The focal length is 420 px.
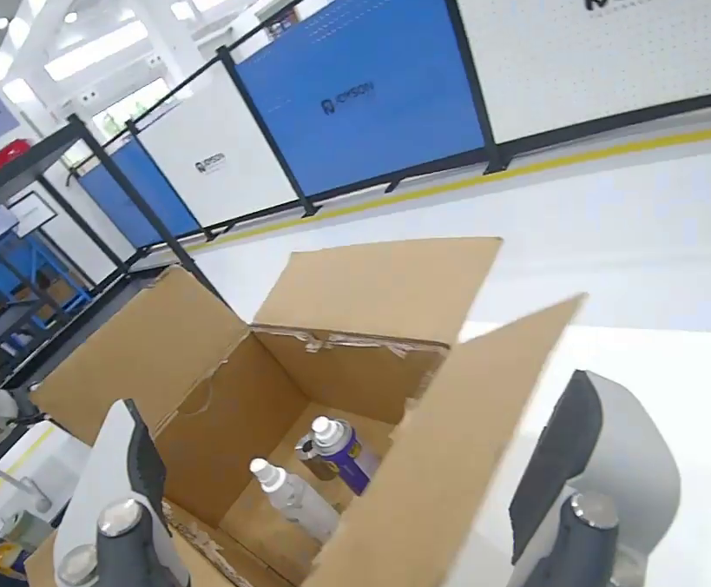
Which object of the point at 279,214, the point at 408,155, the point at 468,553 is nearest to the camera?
the point at 468,553

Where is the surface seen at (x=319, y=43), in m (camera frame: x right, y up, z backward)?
(-0.225, 1.364, -2.541)

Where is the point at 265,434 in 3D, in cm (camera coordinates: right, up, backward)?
(-12.5, -19.1, -53.2)

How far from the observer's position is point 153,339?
1.579 feet

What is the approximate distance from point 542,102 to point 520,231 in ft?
2.590

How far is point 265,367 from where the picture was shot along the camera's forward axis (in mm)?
530

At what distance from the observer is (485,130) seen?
7.948ft

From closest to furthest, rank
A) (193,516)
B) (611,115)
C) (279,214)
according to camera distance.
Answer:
1. (193,516)
2. (611,115)
3. (279,214)

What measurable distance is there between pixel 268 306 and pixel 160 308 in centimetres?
12.5

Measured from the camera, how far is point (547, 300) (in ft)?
4.843

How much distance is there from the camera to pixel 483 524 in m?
0.360

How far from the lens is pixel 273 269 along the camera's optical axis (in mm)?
2779

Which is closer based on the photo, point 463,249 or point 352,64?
point 463,249

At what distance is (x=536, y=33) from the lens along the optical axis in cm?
204.3

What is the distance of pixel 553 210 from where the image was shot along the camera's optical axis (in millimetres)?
1899

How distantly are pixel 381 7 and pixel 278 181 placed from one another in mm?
1420

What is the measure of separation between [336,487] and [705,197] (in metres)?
1.762

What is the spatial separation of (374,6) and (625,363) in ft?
7.848

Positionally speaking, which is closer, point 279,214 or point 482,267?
point 482,267

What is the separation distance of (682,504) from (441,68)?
7.934ft

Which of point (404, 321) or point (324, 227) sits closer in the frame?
point (404, 321)

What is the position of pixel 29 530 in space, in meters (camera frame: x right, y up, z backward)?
(-0.701, -0.505, -0.819)

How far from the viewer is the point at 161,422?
17.82 inches
